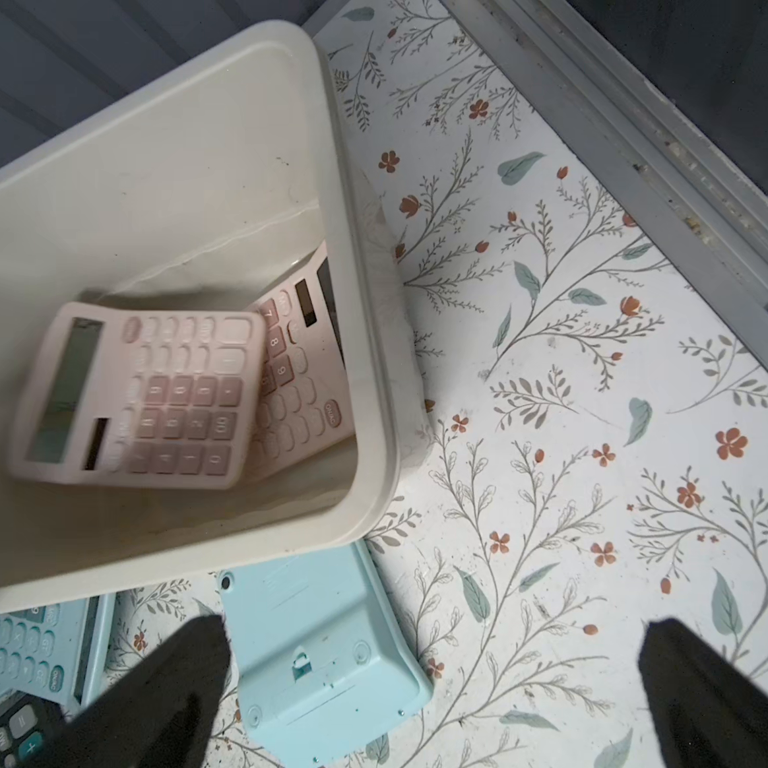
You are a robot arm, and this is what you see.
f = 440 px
the pink calculator at (138, 402) physical width: 15 cm
depth at the storage box: 27 cm
the pink calculator at (138, 402) camera depth: 31 cm
